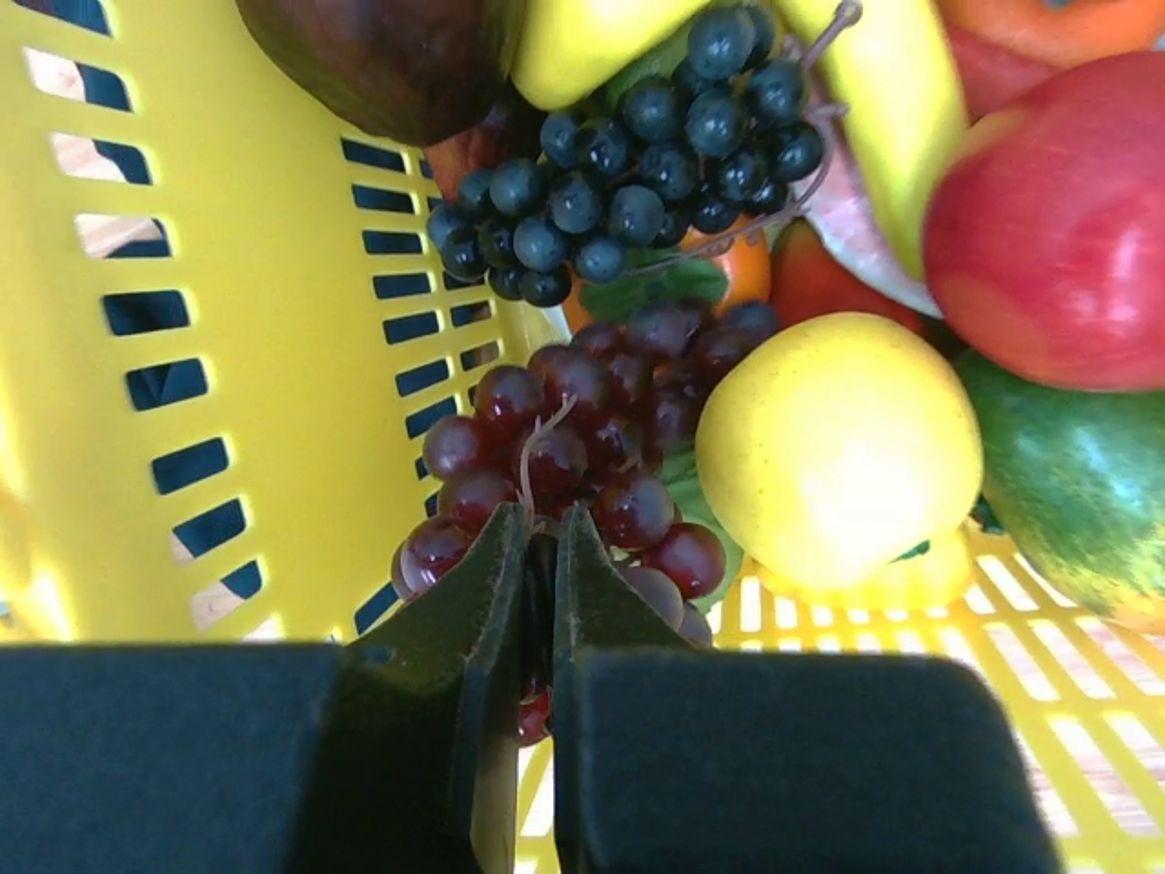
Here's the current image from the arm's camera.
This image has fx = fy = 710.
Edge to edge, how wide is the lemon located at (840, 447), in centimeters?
7.8
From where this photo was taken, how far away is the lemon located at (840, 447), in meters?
0.189
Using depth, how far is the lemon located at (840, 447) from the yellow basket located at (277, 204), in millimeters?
166
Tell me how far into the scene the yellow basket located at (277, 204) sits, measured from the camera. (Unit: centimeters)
19.2
